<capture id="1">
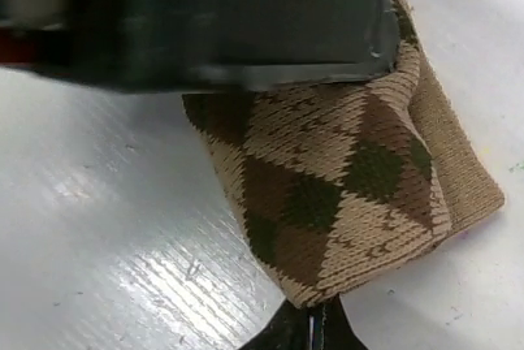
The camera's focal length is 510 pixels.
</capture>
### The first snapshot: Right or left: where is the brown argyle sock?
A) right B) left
A

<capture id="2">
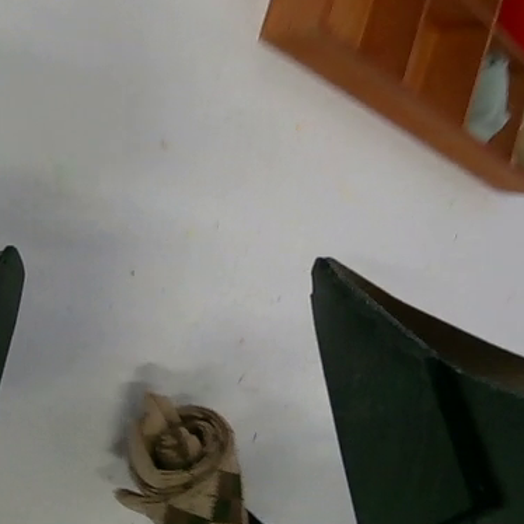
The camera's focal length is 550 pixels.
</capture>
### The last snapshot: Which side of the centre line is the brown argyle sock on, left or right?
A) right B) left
B

